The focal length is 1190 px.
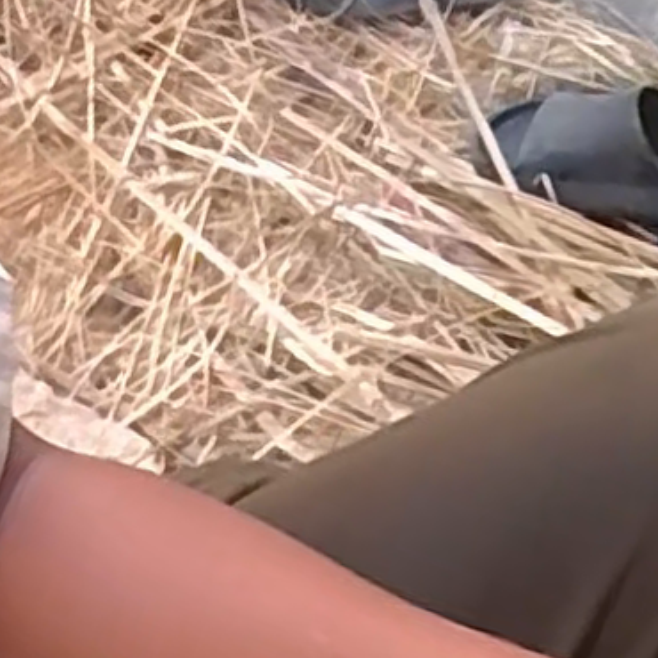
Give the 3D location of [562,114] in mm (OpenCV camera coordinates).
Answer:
(198, -182, 985)

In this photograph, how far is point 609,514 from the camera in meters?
0.37

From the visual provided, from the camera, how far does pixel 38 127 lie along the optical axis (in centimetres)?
99.6

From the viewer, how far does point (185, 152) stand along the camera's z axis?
983 millimetres

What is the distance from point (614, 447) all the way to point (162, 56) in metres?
0.73

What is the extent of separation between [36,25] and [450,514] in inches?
31.45

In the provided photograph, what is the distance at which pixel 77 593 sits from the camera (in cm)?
34.3

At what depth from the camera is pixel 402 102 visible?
41.11 inches

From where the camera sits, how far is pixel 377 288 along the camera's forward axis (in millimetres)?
925

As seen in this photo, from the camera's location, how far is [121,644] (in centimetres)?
33.1

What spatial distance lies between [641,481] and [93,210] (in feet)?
2.18

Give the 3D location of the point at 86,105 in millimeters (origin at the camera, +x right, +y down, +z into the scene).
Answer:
(-204, -190, 1018)

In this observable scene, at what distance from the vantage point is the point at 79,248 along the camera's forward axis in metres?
0.95

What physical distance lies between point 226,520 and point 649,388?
0.463ft

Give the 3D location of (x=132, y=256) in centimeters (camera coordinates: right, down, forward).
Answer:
(-15.0, -5.7, 93.0)

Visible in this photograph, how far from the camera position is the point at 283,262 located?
37.40 inches
